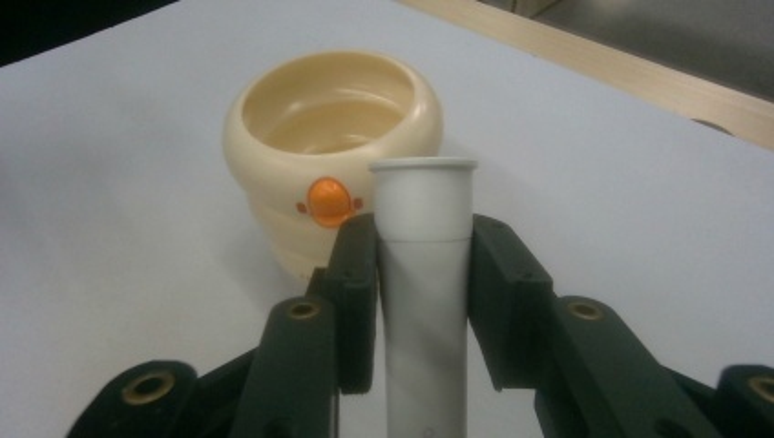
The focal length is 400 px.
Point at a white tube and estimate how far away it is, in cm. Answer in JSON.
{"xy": [424, 274], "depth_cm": 8.5}
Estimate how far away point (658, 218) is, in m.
0.25
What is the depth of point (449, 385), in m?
0.08
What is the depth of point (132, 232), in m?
0.27
